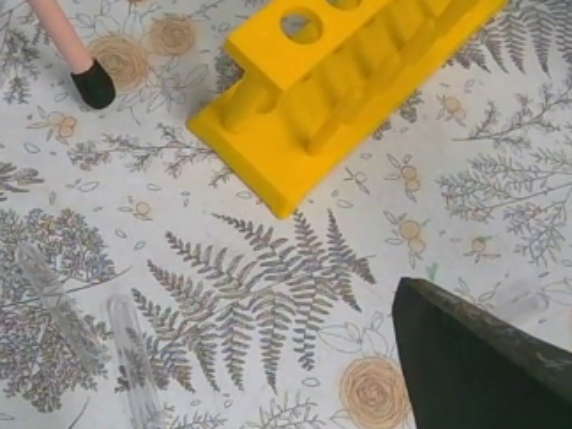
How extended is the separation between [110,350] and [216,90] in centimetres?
16.6

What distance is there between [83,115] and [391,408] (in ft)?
0.761

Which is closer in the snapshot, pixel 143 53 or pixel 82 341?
pixel 82 341

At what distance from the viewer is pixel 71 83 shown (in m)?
0.425

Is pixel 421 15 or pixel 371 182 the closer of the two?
pixel 371 182

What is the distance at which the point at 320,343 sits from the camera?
1.360 feet

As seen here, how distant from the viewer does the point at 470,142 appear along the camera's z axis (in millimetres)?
490

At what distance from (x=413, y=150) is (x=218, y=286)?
15.2 centimetres

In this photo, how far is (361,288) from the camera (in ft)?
1.422

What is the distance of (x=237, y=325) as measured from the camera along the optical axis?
405mm

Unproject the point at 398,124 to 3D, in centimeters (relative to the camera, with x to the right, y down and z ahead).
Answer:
(6.7, -5.6, 47.9)

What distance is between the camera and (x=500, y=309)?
454 millimetres

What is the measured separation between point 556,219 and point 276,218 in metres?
0.177

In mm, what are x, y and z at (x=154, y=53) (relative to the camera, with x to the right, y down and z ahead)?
(-80, -96, 448)

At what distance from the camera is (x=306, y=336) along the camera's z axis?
0.414m

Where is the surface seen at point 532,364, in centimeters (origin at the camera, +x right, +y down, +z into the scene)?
(3.1, 1.9, 10.2)

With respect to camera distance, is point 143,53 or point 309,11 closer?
point 309,11

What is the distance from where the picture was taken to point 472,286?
454 mm

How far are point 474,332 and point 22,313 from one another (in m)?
0.305

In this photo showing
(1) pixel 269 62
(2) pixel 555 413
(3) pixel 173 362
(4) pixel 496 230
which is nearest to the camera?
(2) pixel 555 413

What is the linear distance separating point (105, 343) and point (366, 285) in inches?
5.85

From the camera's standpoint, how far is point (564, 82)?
0.528 meters

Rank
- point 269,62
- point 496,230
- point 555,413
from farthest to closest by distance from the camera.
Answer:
1. point 496,230
2. point 269,62
3. point 555,413
